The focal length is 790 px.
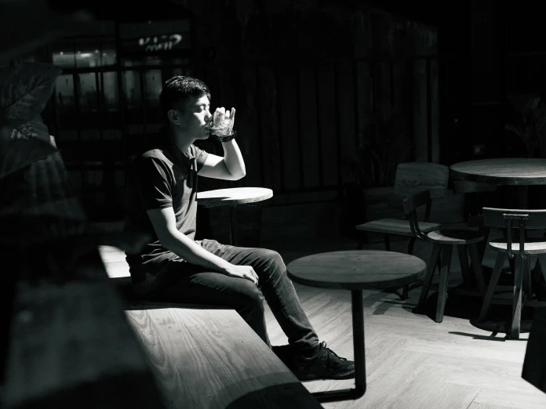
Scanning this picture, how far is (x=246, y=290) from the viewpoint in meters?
2.98

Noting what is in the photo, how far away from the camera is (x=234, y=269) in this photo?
118 inches

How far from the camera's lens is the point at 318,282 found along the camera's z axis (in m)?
2.69

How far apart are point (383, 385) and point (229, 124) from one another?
1.31 meters

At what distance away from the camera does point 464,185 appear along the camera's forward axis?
492 cm

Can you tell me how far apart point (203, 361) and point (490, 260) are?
356 cm

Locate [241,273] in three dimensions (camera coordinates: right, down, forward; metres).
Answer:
(-0.12, 0.26, 2.99)

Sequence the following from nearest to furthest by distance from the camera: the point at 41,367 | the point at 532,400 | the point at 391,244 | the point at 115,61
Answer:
the point at 41,367
the point at 532,400
the point at 391,244
the point at 115,61

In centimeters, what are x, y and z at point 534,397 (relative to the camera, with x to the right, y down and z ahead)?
(105, 78, 317)

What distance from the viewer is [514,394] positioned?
3214 millimetres

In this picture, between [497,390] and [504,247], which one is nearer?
[497,390]

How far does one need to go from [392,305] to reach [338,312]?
329mm

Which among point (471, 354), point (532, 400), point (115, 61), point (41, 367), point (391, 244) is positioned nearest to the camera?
point (41, 367)

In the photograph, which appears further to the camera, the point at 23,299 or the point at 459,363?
the point at 459,363

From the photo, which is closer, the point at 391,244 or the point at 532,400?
the point at 532,400

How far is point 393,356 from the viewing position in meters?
3.72

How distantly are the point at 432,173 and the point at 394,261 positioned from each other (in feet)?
7.31

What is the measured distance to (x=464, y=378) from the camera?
11.2 feet

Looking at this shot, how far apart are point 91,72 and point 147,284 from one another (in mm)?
3596

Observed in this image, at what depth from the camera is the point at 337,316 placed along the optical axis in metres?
4.41

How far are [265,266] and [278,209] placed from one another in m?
3.29

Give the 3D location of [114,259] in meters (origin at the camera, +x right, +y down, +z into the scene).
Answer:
(-0.69, 0.24, 3.41)

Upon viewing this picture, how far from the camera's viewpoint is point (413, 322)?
13.9 ft
